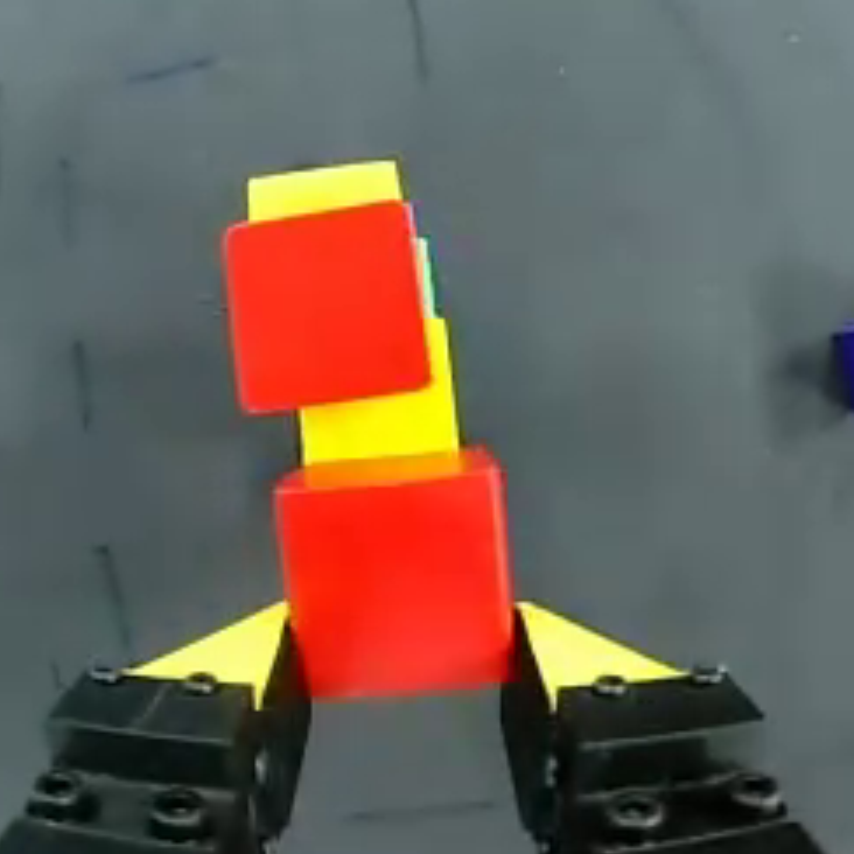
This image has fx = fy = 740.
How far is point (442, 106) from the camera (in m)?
0.236
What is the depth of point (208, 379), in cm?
23.2
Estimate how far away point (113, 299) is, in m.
0.236
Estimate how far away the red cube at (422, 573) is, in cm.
10.2
